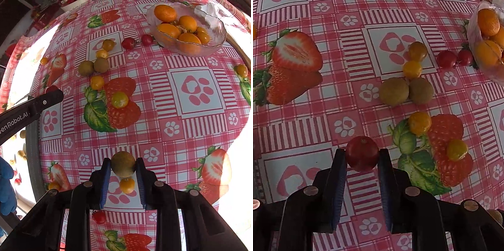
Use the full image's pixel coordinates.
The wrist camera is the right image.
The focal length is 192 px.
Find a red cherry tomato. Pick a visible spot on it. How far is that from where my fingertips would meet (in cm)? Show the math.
Where the fingertips would meet: at (362, 155), depth ≈ 13.1 cm
Red cherry tomato: at (362, 153), depth ≈ 11.4 cm
Forward = object depth − fingertip depth = 11.4 − 13.1 = -1.7 cm
Right of the fingertips ≈ 0.0 cm
Down from the fingertips ≈ -0.5 cm
Distance = √(forward² + right² + down²) = √((-1.7)² + 0.0² + (-0.5)²) = 1.8 cm
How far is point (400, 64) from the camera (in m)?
0.199
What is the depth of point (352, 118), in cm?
17.4
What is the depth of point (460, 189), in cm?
16.5
